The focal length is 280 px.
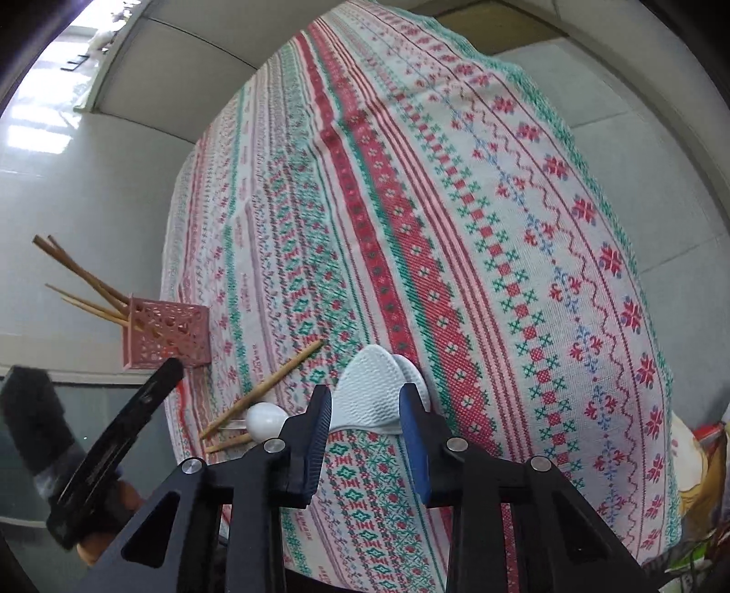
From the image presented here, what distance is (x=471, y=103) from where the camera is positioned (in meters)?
0.134

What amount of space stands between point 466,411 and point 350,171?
180mm

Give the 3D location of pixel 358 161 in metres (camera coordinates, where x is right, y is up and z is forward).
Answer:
(-0.006, 0.119, 0.186)

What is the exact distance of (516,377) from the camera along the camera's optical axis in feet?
0.403

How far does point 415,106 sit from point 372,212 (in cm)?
9.1

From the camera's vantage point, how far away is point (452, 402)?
0.140 metres

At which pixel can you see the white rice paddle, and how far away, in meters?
(369, 388), 0.161 meters

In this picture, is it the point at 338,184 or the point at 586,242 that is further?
the point at 338,184

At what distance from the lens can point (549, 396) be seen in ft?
0.367

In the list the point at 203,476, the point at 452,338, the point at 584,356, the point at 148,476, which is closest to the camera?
the point at 203,476

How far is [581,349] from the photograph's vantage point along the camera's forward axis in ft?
0.343

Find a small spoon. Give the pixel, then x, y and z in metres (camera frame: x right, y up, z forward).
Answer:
(267, 421), at (-0.079, -0.080, 0.205)

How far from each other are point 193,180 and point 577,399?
0.628 meters

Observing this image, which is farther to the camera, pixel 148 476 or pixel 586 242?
pixel 148 476

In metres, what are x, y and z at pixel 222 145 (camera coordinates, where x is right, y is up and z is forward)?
(-0.246, 0.302, 0.367)

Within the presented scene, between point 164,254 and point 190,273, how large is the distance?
216mm

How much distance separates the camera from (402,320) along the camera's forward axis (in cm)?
16.1

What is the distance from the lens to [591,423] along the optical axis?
0.097 metres

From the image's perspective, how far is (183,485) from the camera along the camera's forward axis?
0.185 ft
